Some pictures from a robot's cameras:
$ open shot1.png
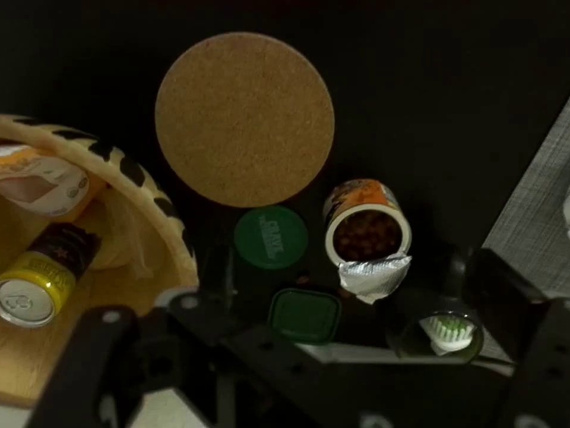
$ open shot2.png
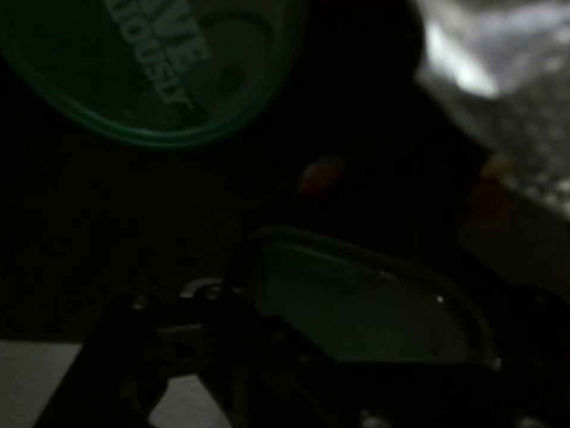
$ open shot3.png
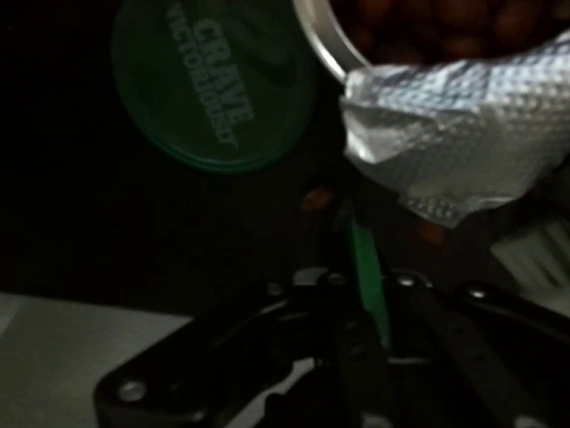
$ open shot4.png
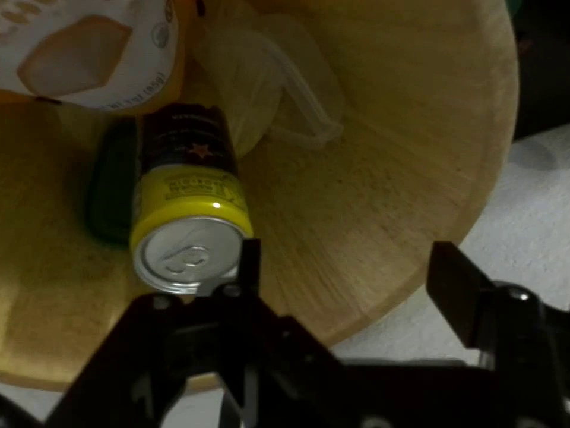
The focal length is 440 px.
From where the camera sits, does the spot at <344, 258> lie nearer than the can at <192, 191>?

No

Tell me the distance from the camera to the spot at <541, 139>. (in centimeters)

Roughly 42.5 cm from the viewpoint.

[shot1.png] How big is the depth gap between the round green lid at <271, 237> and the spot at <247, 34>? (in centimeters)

Around 10.4 cm deeper.

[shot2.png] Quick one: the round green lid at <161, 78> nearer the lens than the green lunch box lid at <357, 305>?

Yes

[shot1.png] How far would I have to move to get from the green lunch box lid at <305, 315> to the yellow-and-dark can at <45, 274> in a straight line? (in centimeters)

Estimated: 31.9 cm.

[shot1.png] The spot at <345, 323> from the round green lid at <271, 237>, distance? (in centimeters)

roughly 16.5 cm

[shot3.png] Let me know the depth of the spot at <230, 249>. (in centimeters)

Approximately 24.1 cm.

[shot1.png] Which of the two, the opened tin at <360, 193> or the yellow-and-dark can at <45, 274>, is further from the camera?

It's the opened tin.

